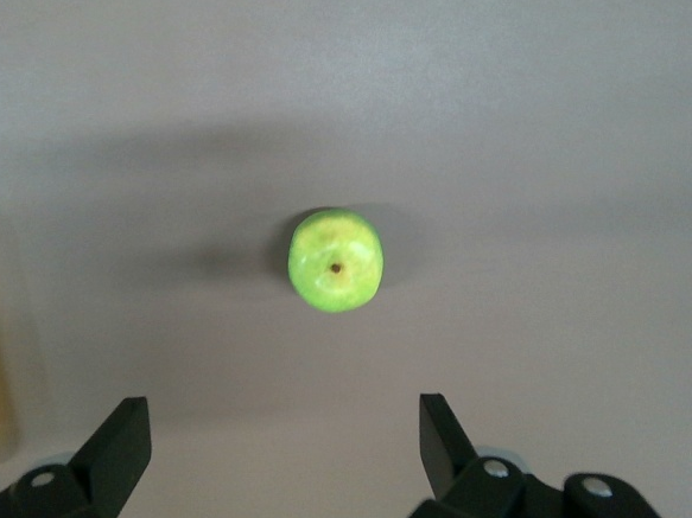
Question: How far is the round green apple displaced sideways from the gripper fingers in inches? Format: JSON Use signs: + is right.
Answer: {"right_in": 1.1}

Question: How much does the wrist need to advance for the fingertips to be even with the round green apple in inches? Format: JSON
Answer: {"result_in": 7.2}

